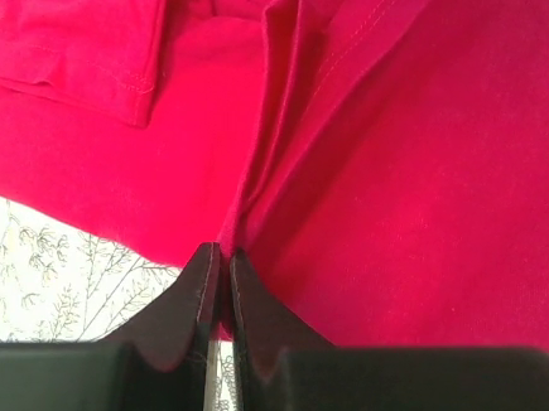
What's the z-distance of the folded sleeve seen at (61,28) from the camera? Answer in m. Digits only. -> 0.236
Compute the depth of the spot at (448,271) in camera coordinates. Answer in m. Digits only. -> 0.169
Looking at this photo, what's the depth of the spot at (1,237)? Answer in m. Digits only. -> 0.263
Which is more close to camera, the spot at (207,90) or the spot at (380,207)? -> spot at (380,207)
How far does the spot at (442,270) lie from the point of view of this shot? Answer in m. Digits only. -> 0.170
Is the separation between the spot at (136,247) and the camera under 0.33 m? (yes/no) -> Yes.
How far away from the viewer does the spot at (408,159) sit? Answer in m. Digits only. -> 0.175
